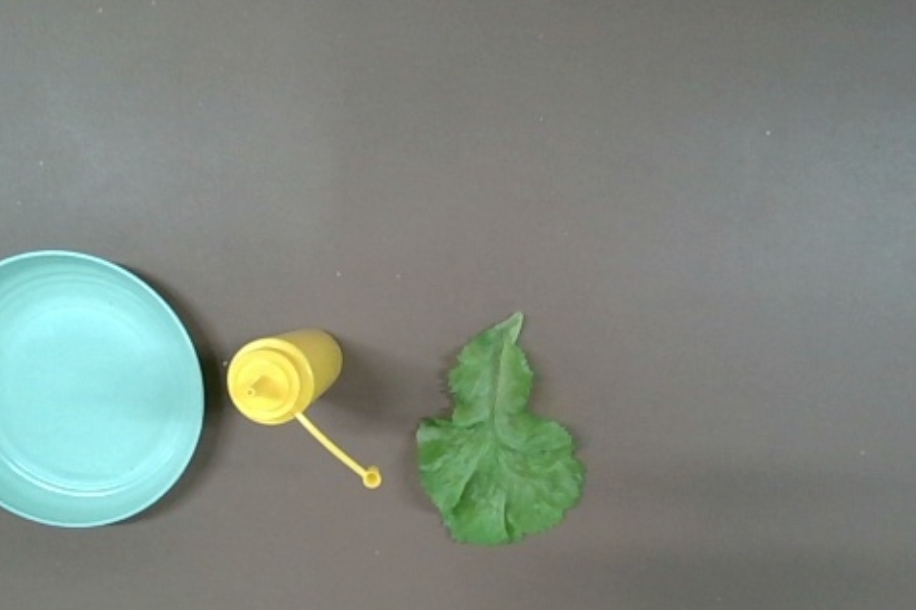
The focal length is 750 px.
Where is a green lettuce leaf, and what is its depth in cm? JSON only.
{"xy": [499, 466], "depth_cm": 54.8}
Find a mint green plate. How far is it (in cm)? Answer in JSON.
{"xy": [64, 380], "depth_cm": 54.3}
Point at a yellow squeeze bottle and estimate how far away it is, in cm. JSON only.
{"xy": [281, 374], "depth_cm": 39.5}
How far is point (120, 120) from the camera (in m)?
0.52
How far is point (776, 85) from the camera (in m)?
0.51
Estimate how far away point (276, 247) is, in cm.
53.2
